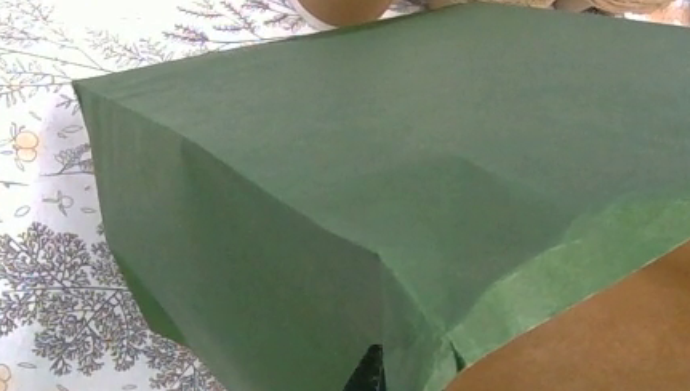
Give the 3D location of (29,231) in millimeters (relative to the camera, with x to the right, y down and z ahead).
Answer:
(-151, 18, 344)

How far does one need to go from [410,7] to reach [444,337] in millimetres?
405

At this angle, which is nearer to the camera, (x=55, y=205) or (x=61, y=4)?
(x=55, y=205)

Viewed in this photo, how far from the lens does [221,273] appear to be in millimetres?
175

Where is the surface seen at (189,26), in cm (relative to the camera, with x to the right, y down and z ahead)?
(-8.7, -9.5, 41.3)

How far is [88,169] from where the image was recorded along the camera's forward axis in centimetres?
36.5

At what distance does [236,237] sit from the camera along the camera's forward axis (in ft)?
0.535

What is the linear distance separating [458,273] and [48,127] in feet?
1.028

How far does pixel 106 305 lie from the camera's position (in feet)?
1.122

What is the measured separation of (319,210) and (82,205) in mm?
258

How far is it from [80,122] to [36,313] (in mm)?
101

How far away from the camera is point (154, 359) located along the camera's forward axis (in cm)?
33.9

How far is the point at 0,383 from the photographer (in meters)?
0.315

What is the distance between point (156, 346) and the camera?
342 mm

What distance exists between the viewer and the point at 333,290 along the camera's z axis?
12.7cm

